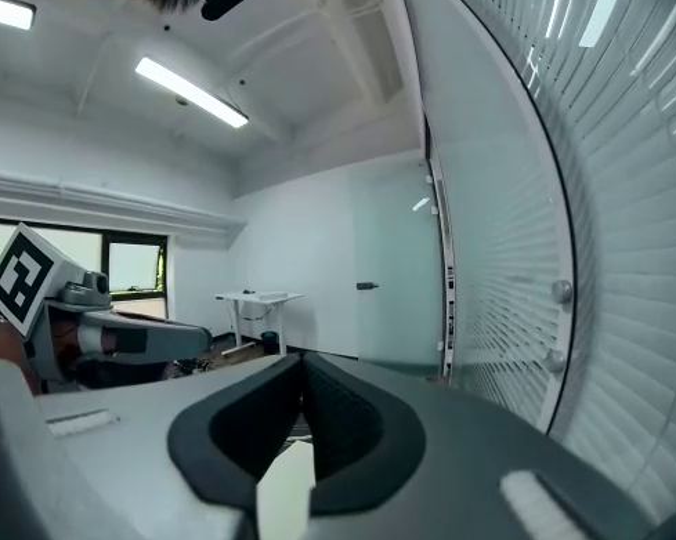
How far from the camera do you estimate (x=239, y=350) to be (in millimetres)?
2855

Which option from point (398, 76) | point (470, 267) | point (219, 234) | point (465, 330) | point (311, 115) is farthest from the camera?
point (219, 234)

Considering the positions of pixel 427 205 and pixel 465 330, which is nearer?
pixel 465 330

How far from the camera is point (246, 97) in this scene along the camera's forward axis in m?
1.910

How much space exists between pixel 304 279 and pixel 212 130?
2.624m

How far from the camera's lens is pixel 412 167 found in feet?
6.877

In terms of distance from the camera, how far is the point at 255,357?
8.844 ft

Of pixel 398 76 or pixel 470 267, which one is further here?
pixel 398 76

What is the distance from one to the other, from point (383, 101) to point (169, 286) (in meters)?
4.019

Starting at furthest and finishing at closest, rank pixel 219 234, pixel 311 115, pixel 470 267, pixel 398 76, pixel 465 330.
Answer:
pixel 219 234
pixel 311 115
pixel 398 76
pixel 465 330
pixel 470 267

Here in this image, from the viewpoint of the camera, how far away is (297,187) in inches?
107.39

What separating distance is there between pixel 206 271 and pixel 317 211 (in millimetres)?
2077

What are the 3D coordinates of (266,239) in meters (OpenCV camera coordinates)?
(-1.079, -0.455, 2.981)

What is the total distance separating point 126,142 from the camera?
5.031 ft

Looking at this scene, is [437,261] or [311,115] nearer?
[437,261]

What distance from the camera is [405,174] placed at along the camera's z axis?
2.125 metres

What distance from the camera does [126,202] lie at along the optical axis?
60.69 inches

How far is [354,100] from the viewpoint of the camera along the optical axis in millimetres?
2375

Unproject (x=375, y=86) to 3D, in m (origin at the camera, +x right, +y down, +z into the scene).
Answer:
(0.519, -2.127, 1.935)

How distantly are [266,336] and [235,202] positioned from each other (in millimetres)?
2346

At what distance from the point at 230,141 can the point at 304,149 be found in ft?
4.217

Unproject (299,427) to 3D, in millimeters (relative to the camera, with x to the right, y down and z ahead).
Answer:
(-112, 535, 612)

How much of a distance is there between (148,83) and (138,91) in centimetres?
20.3
